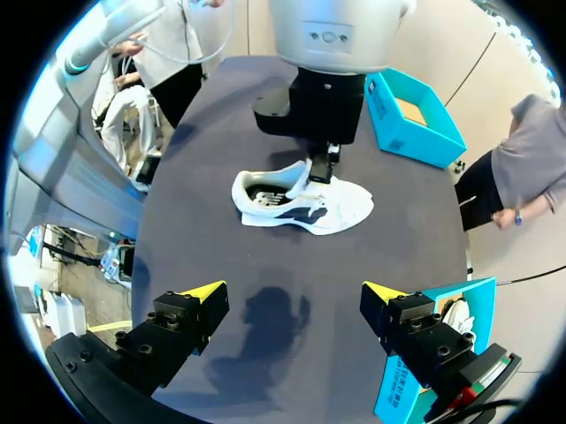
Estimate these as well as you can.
When the spot at pixel <162, 309> and the shoe at <305, 208> are compared by distance to the camera, the closer is the spot at pixel <162, 309>.
Looking at the spot at pixel <332, 139> and the spot at pixel <397, 124>, the one further back is the spot at pixel <397, 124>.
The range from the camera to the spot at pixel <279, 71> is 593 millimetres.
